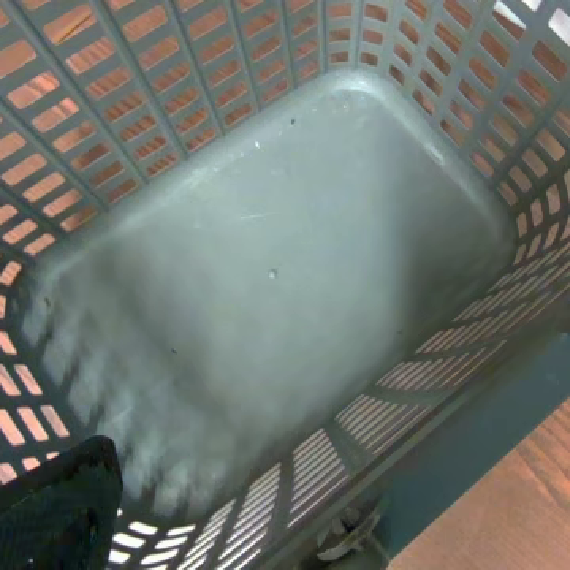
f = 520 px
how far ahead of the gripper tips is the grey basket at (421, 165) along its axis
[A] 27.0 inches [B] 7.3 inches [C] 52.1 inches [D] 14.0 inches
D

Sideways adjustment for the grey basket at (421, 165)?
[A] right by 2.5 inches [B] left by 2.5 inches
A

